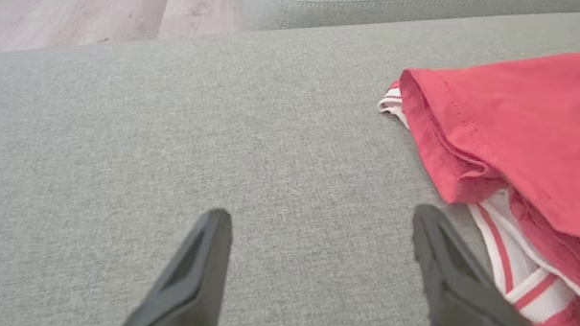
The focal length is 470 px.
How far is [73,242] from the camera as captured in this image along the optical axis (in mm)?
224

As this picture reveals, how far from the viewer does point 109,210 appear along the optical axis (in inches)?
9.42

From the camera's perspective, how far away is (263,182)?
24.9cm

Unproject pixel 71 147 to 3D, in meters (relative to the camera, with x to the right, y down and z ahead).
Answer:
(-0.129, -0.009, 0.285)

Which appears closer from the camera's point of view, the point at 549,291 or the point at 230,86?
the point at 549,291

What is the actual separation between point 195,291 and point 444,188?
0.573 feet

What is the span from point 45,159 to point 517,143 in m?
0.257

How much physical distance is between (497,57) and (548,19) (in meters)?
0.142

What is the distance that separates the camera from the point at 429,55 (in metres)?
0.366

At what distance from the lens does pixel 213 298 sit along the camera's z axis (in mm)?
86

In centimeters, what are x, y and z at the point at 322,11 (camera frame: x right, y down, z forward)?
(4.4, -20.4, 63.5)

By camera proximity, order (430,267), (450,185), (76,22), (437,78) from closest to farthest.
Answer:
1. (430,267)
2. (450,185)
3. (437,78)
4. (76,22)

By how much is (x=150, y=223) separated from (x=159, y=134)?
0.076 m

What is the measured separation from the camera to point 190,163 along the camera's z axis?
0.872 ft

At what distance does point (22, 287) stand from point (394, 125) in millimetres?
211

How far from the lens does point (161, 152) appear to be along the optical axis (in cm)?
27.4

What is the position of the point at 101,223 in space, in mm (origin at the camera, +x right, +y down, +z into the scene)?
(-92, 30, 232)

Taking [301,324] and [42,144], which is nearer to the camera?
[301,324]

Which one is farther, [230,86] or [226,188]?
[230,86]

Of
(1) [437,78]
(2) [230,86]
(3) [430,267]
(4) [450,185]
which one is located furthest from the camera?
(2) [230,86]

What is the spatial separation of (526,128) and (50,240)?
239 mm

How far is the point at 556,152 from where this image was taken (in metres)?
0.213

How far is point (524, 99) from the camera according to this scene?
249 mm
